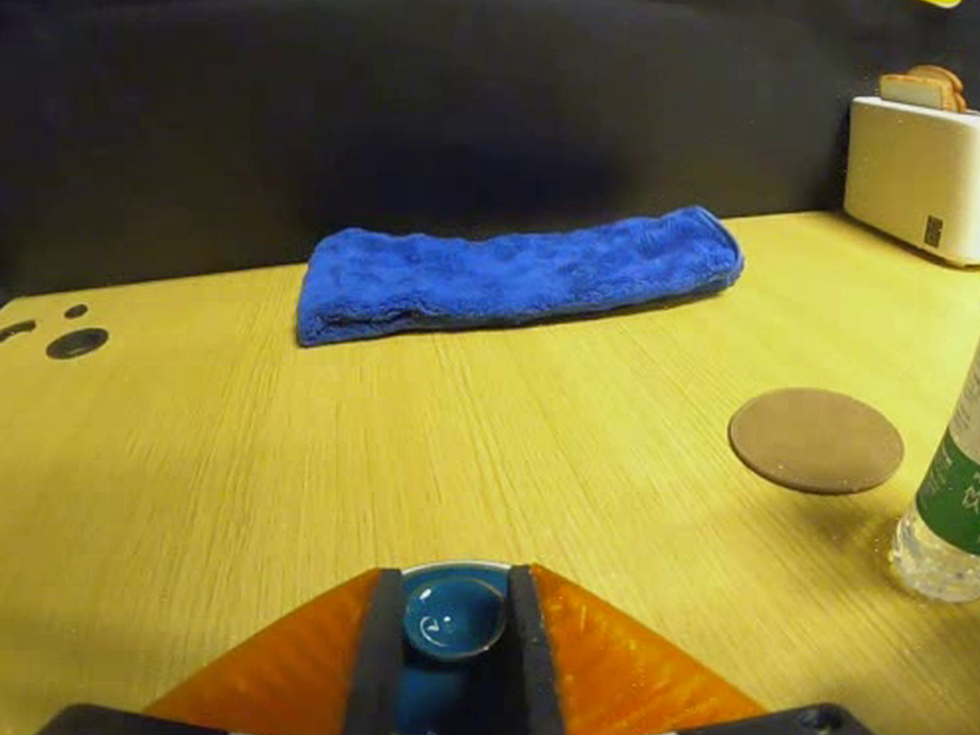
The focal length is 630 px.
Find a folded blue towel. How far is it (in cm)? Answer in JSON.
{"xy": [520, 271], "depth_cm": 49.0}
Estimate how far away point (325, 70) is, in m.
0.459
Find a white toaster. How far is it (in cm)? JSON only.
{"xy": [935, 168], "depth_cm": 45.0}
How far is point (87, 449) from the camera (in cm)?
32.1
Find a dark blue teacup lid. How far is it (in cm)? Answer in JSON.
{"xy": [453, 692], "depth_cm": 11.1}
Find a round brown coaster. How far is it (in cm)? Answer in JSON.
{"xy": [815, 441], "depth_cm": 27.1}
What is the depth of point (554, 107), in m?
0.508
